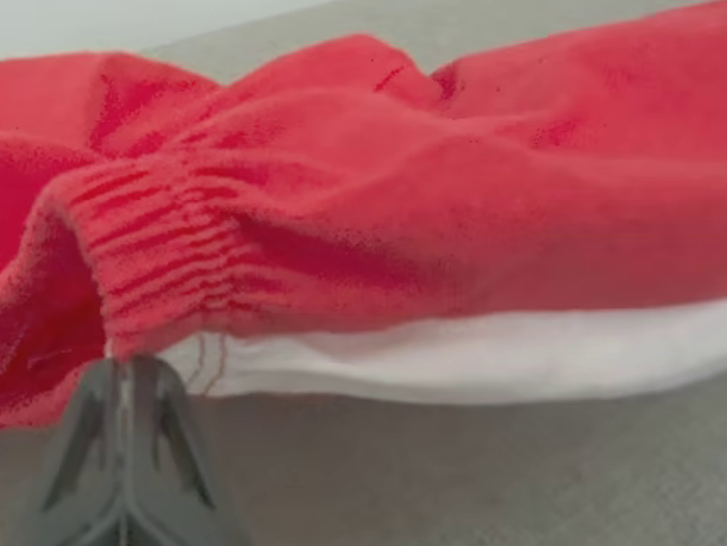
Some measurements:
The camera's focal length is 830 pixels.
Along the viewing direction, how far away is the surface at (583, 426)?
23.6 cm
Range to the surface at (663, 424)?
24.4 cm
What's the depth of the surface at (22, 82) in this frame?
23.5 cm
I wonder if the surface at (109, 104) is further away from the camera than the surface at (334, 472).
Yes
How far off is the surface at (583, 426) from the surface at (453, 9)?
28.3 cm
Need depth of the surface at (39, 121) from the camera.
22.7 cm
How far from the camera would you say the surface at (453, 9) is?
45.8 cm
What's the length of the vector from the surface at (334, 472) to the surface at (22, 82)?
14.5 cm
